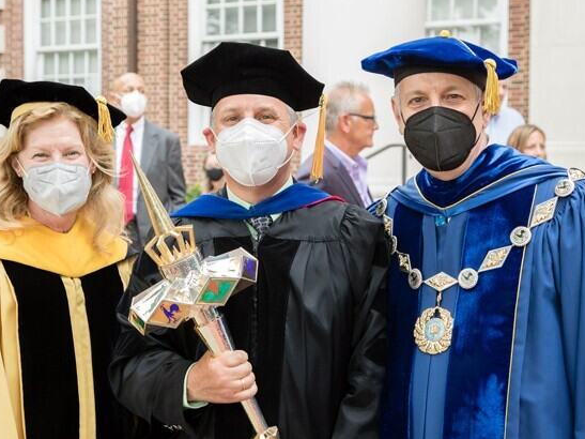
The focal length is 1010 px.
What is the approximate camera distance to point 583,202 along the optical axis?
2521 mm

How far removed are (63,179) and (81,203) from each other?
0.37ft

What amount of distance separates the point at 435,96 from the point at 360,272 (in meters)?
0.50

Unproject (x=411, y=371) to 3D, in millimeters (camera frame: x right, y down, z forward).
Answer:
(310, 396, 2629)

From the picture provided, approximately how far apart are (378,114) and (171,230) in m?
6.11

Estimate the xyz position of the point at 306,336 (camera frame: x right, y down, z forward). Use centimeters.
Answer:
(4, 30, 260)

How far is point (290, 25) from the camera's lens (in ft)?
45.5

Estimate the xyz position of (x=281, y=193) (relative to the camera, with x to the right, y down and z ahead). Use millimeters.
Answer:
(-29, -72, 2747)

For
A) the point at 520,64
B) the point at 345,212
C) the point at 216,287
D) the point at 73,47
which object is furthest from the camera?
the point at 73,47

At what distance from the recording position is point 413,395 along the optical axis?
103 inches

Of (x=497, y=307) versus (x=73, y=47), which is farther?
(x=73, y=47)

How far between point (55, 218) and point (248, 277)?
0.96m

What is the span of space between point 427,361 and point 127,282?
3.47 feet

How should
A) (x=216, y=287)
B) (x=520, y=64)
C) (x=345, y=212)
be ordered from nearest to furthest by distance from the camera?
(x=216, y=287)
(x=345, y=212)
(x=520, y=64)

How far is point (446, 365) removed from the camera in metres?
2.56

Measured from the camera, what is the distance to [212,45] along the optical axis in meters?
14.4

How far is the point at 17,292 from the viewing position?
292cm

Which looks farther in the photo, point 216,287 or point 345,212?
point 345,212

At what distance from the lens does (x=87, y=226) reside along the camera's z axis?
124 inches

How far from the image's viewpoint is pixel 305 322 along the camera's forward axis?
8.54 ft

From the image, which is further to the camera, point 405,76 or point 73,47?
point 73,47

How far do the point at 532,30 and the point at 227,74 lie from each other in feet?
31.2

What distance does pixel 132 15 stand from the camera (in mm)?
14787
